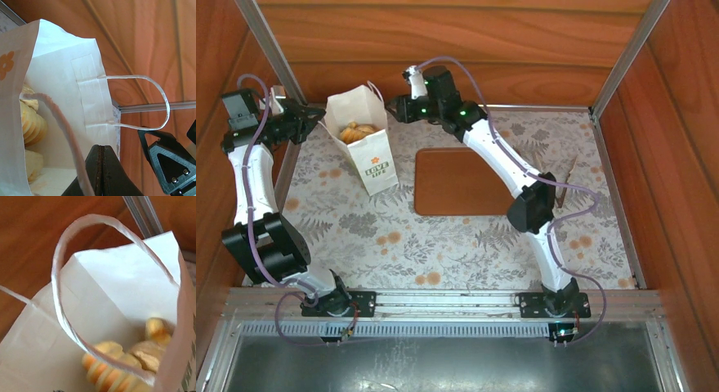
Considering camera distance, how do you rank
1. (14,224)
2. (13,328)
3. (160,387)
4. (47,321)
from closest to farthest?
(160,387) → (13,328) → (47,321) → (14,224)

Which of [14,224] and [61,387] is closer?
[61,387]

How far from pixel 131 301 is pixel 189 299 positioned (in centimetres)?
13.5

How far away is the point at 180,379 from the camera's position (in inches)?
6.55

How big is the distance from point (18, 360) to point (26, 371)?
0.01 meters

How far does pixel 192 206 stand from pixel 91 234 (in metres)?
0.22

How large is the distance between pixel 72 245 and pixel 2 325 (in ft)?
0.73

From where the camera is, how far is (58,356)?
288 mm

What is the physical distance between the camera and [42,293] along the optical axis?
0.902 ft

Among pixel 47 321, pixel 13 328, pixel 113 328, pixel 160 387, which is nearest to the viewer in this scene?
pixel 160 387

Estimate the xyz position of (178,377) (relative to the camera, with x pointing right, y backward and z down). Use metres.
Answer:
(0.054, -0.163, 0.056)

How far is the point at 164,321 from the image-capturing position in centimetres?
32.8

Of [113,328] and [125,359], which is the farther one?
[113,328]

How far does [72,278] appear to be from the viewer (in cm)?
28.3

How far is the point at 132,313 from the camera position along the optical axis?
34.2 cm

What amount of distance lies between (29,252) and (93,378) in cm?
32.6

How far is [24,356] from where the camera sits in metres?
0.26

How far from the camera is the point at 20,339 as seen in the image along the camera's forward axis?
10.37 inches

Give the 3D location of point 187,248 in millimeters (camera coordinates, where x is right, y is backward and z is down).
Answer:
(215, -610, -108)

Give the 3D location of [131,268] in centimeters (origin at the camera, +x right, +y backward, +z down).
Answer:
(3.5, -26.4, -2.5)

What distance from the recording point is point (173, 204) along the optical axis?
53.6 cm

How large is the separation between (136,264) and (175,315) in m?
0.09
